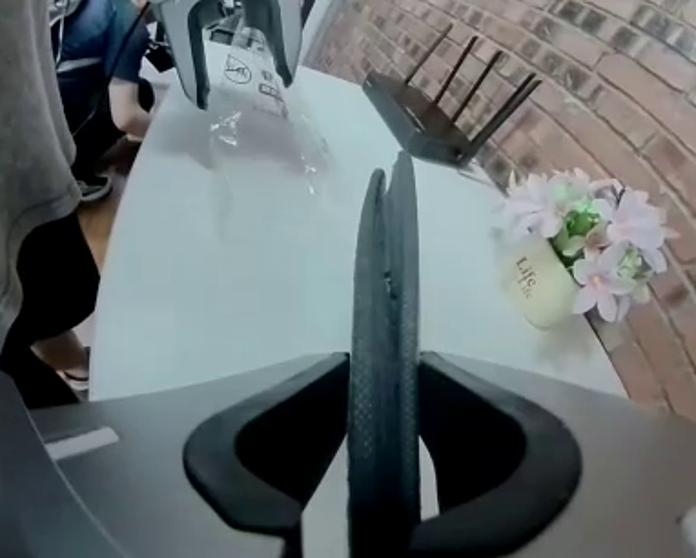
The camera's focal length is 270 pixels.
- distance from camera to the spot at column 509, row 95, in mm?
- 450 millimetres
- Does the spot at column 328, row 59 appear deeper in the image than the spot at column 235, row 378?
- Yes
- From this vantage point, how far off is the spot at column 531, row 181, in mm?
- 248 millimetres
